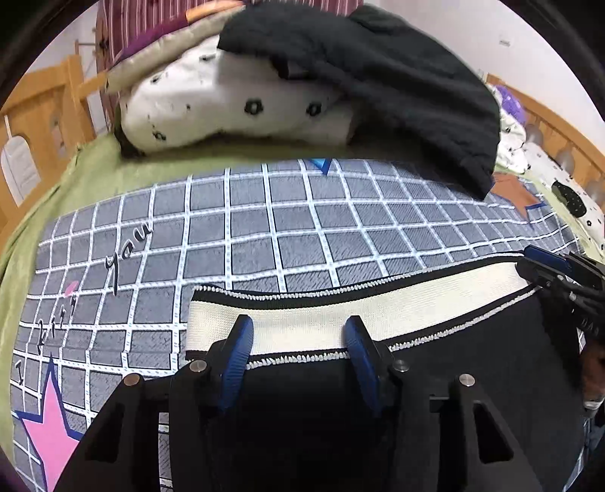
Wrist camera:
**Question:** please estimate depth for the white flower-dotted pillow at column 226, row 106
Measure in cm.
**Answer:** 25.7

**Question:** Which is more close to camera, the grey checked blanket at column 302, row 226 or pixel column 129, row 148?
**Answer:** grey checked blanket at column 302, row 226

**Question:** the depth at the draped dark jacket at column 378, row 76, in cm?
**Answer:** 20.6

